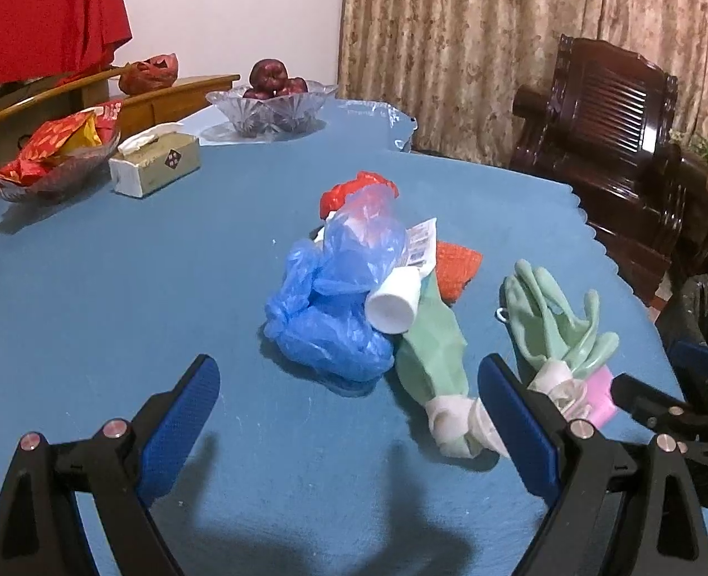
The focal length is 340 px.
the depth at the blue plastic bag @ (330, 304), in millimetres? about 190 mm
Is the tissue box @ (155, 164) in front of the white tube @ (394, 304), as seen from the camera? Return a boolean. false
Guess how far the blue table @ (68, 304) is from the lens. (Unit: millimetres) about 225 mm
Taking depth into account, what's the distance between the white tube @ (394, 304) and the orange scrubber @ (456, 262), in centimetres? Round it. about 12 cm
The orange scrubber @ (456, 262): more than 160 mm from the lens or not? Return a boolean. true
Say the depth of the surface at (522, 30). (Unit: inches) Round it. about 55 in
